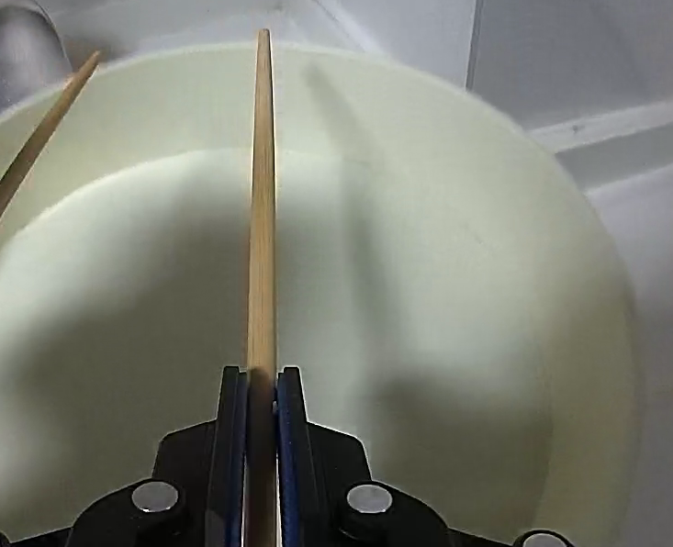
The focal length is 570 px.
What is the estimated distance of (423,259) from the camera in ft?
0.795

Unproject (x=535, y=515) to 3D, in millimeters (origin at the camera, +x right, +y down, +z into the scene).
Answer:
(70, 82, 174)

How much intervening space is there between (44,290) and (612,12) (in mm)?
298

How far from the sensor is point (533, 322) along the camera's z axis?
8.59 inches

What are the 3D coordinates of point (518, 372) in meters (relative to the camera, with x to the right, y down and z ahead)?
(0.071, 0.038, 0.209)

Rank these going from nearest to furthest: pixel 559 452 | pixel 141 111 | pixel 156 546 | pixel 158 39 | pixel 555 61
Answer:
pixel 156 546 < pixel 559 452 < pixel 555 61 < pixel 141 111 < pixel 158 39

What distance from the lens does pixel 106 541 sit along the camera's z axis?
63mm

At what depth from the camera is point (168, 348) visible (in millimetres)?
220

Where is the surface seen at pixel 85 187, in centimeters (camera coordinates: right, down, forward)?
(-12.9, -4.5, 27.1)

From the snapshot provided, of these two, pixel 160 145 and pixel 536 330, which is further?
pixel 160 145

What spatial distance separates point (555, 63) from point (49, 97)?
0.241m

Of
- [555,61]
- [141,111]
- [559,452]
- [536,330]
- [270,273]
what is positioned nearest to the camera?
[270,273]

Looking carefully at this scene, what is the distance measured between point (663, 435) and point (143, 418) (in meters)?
0.220

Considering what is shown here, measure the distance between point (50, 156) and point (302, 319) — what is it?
15.0 cm

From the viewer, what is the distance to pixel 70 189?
26.6 centimetres

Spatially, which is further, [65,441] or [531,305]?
[531,305]

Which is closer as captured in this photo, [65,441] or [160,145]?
[65,441]

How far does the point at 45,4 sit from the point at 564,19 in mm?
374

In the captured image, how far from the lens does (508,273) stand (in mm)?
232

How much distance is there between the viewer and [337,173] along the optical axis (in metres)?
0.271

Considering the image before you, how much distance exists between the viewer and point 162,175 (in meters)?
0.276

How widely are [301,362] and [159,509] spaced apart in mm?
144

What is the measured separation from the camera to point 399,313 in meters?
0.227
